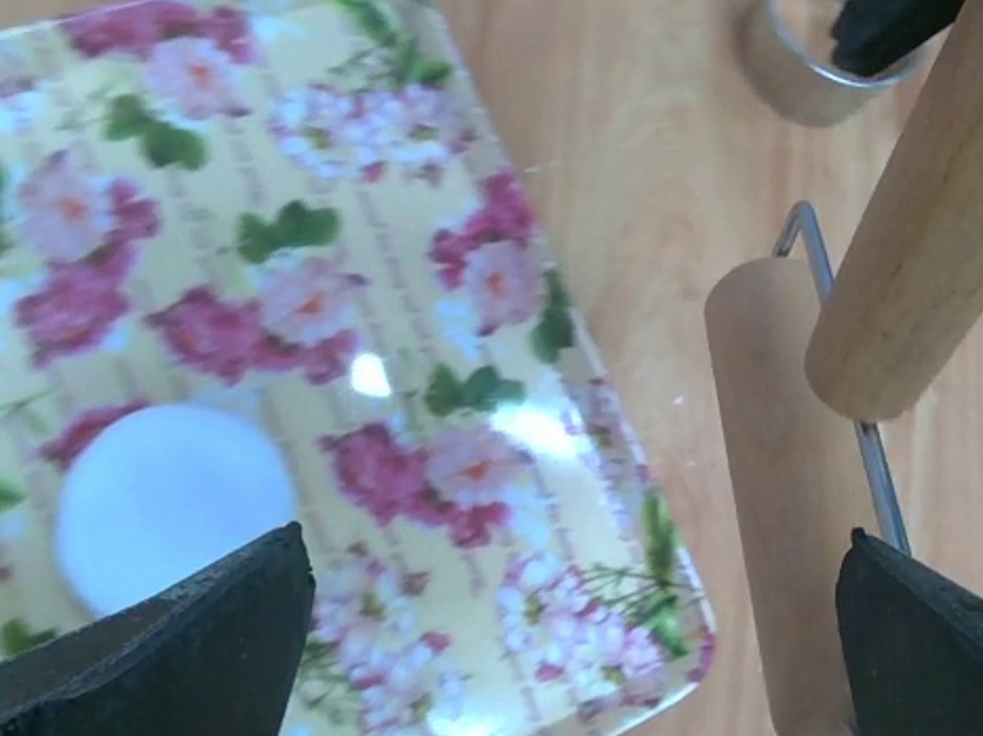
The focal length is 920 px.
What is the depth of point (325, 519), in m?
0.310
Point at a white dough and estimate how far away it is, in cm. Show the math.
Pixel: (176, 488)
Opposite edges: (55, 552), (264, 437)
Apparent size = √((264 - 55)² + (552 - 437)²) = 239 px
Real size ≈ 6.9 cm
Distance = focal length · real size / apparent size = 920 · 6.9 / 239 = 26.6 cm
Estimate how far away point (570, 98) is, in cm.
36.0
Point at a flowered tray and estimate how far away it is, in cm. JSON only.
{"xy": [165, 199], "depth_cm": 31.2}
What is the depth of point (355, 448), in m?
0.316
